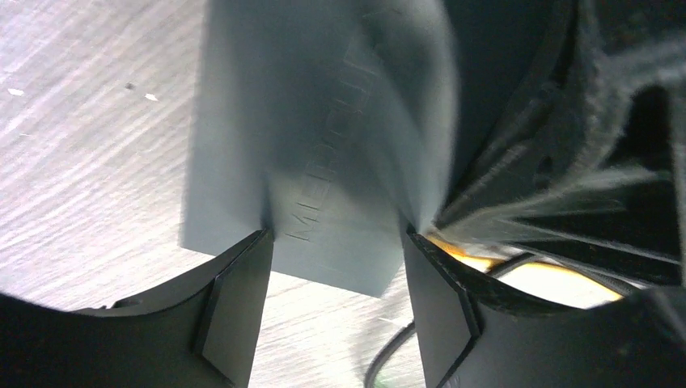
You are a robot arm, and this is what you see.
Q1. How far is the spot at (x=309, y=321) from where the picture was taken? (Unit: cm) Leave out the unit.
A1. 22.9

Q2. What depth would a depth sensor at the camera report for the spot at (x=141, y=255)? (Unit: cm) Leave out the unit.
A2. 19.6

Q3. Estimate depth: the spot at (x=380, y=255). (Unit: cm) Leave out the unit.
A3. 16.8

Q4. The spot at (x=681, y=128) or the spot at (x=369, y=294), farther from camera?
A4. spot at (x=369, y=294)

Q5. Identify whichever of the spot at (x=157, y=204) and the spot at (x=230, y=322) lies farther from the camera.
A5. spot at (x=157, y=204)

Q6. Determine the distance from the spot at (x=369, y=294) to the spot at (x=309, y=321). (Unit: cm) Leave out the unit.
A6. 6.5

